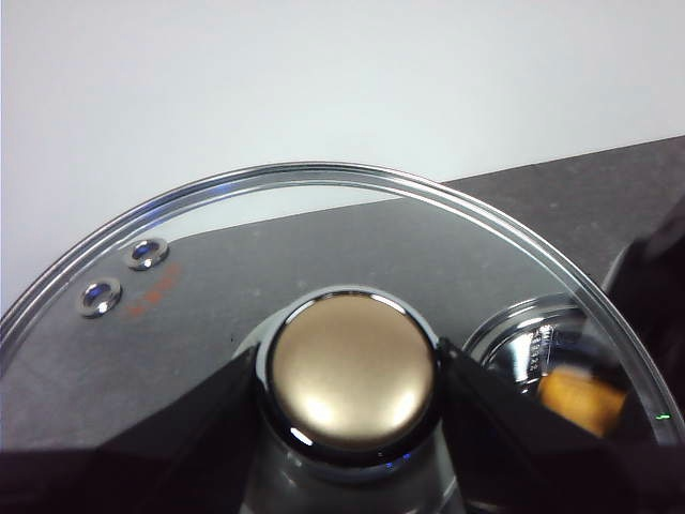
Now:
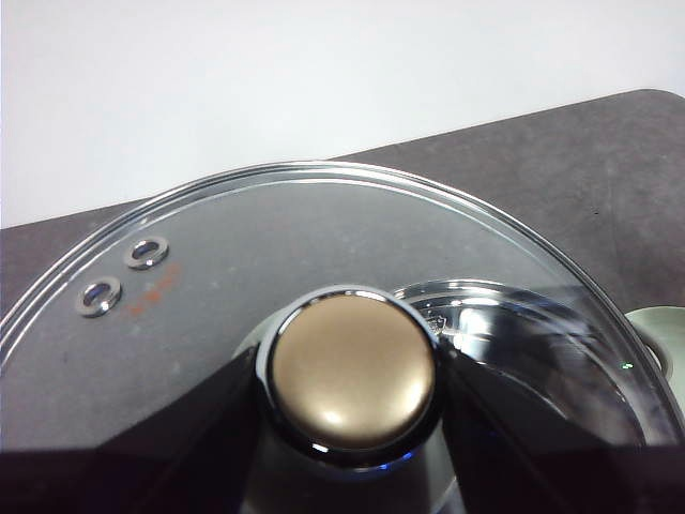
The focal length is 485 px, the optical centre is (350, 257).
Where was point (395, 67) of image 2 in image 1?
[539, 89]
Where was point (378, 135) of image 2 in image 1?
[516, 154]
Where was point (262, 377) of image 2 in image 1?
moved
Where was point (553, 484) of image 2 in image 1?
on the gripper
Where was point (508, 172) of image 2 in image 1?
[659, 195]
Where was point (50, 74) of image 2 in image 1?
[235, 99]
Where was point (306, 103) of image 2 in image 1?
[448, 123]
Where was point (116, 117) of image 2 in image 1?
[282, 136]
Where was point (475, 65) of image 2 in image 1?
[626, 86]
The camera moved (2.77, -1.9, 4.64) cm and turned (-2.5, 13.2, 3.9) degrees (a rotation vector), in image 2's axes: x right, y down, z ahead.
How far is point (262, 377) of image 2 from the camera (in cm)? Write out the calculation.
Same point in image 1: it moved, so can't triangulate
Estimated depth ≈ 11.1 cm
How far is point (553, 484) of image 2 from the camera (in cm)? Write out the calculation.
Same point in image 1: it moves with the camera, so can't triangulate
Estimated depth ≈ 6.8 cm
